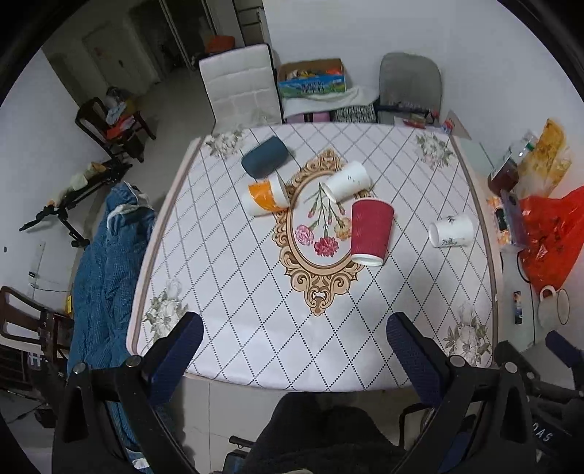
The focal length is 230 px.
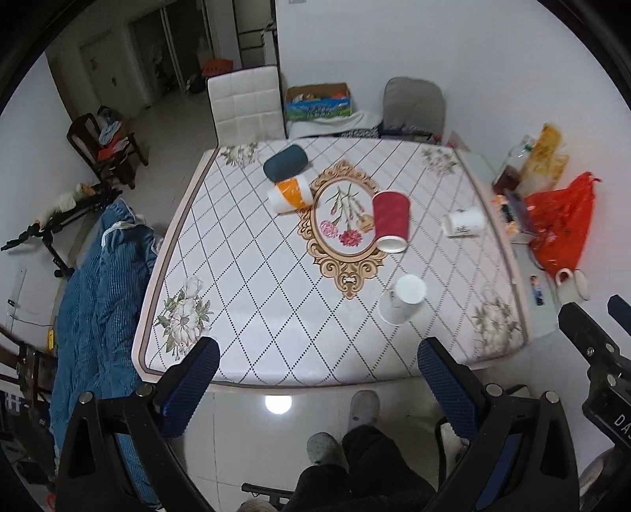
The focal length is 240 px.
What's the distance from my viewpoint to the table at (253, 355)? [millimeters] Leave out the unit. 403
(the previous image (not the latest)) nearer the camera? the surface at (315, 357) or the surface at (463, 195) surface at (315, 357)
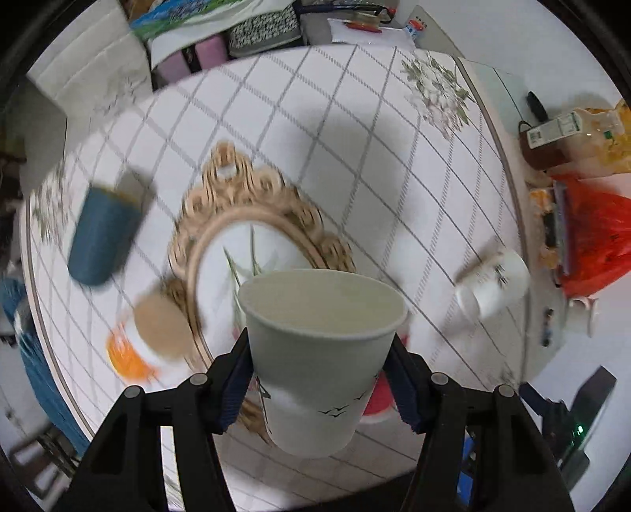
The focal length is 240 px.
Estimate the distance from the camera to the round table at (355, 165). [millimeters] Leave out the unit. 263
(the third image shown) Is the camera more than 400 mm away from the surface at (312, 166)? no
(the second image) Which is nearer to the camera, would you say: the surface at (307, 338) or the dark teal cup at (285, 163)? surface at (307, 338)
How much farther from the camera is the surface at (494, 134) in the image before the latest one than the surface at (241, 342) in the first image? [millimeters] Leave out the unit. 352
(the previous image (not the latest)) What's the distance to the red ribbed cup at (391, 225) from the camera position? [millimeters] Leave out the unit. 459
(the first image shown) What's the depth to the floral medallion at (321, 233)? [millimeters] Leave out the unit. 472
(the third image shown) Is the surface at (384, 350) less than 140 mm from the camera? yes
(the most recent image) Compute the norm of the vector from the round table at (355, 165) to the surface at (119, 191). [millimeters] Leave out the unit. 304
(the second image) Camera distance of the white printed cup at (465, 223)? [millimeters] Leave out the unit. 479
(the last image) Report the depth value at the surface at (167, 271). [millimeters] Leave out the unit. 241
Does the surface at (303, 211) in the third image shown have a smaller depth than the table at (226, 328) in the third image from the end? yes
